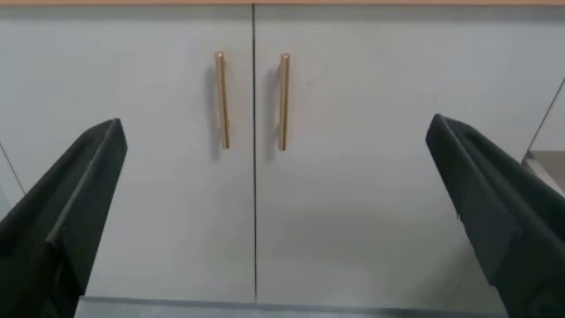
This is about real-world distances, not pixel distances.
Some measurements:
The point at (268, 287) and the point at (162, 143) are 0.39 m apart.
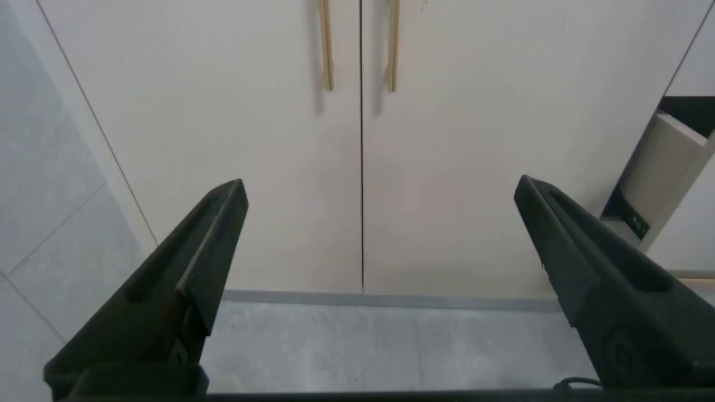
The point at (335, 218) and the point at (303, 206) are 0.06 m apart.
